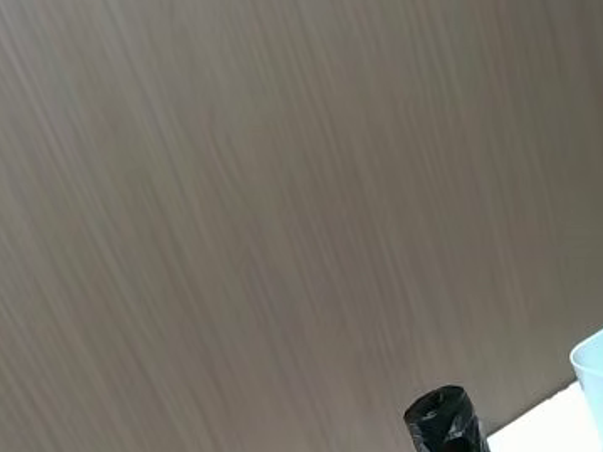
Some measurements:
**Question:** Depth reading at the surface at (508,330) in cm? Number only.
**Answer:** 64.0

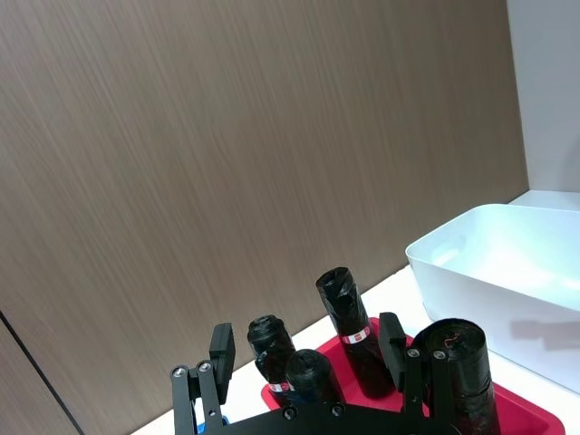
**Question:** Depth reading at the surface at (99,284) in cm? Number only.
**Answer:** 47.4

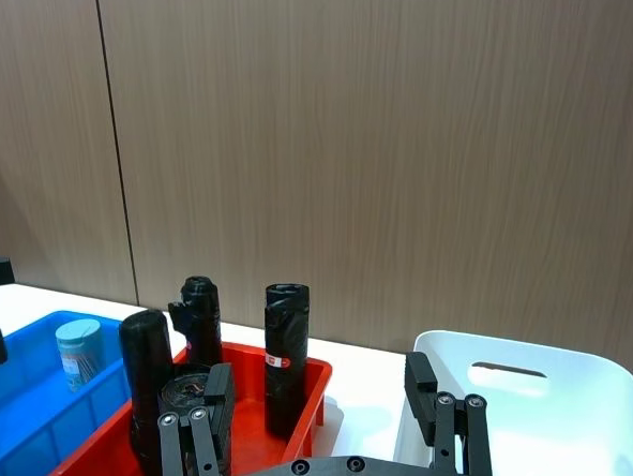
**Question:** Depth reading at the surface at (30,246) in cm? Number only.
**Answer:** 77.7

